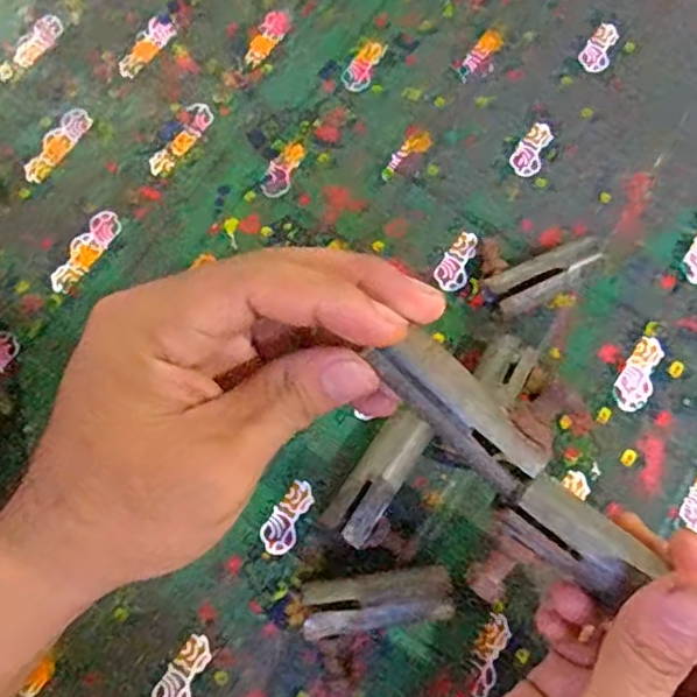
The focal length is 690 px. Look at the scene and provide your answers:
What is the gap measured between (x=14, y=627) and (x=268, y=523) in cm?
11.4

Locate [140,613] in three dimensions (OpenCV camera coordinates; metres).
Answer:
(-0.090, 0.115, 0.297)

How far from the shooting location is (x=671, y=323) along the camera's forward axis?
339mm

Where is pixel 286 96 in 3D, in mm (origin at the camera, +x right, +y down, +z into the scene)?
(-34, -137, 374)

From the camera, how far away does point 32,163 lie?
0.36 meters

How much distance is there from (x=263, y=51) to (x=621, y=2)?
20.9cm

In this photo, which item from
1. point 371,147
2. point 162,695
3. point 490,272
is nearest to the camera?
point 162,695

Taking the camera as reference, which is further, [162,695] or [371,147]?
[371,147]

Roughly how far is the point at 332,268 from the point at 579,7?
0.29 m

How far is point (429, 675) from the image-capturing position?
289 mm

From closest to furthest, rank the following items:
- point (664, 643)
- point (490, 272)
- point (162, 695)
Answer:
point (664, 643)
point (162, 695)
point (490, 272)

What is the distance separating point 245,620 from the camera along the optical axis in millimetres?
296

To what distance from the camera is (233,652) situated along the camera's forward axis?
293 mm

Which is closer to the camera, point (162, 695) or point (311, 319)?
point (311, 319)

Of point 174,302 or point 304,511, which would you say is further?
point 304,511

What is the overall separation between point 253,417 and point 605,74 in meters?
0.30

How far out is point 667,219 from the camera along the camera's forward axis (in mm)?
356

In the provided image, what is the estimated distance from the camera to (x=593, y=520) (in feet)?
0.68

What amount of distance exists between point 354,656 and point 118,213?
24.1 centimetres

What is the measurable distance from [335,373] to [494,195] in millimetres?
185

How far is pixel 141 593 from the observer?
0.981ft

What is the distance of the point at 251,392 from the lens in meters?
0.22

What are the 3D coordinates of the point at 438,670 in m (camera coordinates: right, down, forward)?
(0.038, 0.136, 0.290)
